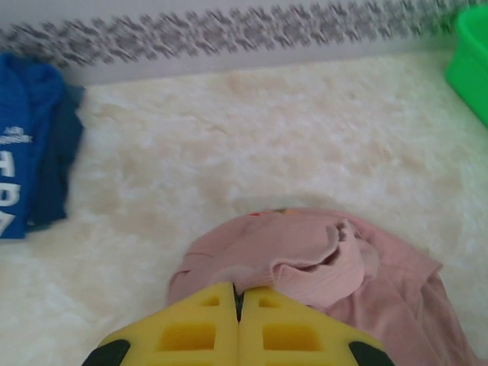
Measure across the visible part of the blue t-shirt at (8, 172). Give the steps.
Physical span ≈ 20.3 cm
Edge pixels: (8, 54), (8, 237)
Span in the image = 237 - 54 = 183 px
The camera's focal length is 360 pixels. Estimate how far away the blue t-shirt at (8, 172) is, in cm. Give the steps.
Distance = focal length × physical span / span in the image = 360 × 20.3 / 183 = 39.9 cm
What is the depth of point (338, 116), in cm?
53.1
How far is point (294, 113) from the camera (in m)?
0.526
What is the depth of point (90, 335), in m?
0.346
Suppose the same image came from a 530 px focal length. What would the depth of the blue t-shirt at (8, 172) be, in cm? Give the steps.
Distance = focal length × physical span / span in the image = 530 × 20.3 / 183 = 58.8 cm
